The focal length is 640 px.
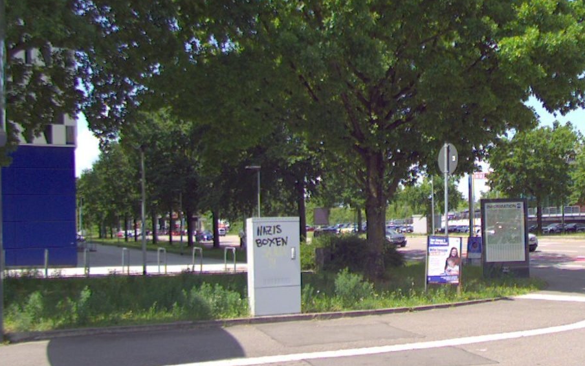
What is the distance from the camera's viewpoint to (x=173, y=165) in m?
53.7

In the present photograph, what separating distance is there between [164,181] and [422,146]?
3852cm

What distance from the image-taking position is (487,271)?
16.4 meters

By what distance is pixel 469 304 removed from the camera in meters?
11.5

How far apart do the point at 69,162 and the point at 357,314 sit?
20318 mm

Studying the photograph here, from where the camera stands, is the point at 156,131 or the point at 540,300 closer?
the point at 540,300

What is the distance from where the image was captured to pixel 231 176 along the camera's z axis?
127 ft

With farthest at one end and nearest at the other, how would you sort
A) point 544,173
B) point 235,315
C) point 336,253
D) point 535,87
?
point 544,173 > point 336,253 > point 535,87 > point 235,315

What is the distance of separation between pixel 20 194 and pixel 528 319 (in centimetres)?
2248

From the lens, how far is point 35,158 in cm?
2702

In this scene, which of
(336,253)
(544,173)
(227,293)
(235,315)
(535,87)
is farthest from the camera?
(544,173)

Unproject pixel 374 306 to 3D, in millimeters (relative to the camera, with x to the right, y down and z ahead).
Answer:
(1355, 1952, 10452)

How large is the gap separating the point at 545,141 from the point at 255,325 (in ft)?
190

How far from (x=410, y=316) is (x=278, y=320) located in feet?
6.78

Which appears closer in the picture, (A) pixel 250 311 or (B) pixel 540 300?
(A) pixel 250 311

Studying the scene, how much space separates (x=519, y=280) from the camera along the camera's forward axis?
16442mm

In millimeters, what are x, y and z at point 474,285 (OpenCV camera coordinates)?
(4483, 2423, 15389)

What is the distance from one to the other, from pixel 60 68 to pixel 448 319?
11948 millimetres

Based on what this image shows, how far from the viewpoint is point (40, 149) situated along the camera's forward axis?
1067 inches

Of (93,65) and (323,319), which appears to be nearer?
(323,319)

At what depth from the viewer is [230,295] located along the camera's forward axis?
1167cm

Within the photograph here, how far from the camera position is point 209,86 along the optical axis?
15871 mm

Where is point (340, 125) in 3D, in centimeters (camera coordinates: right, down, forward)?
(140, -155, 1839)
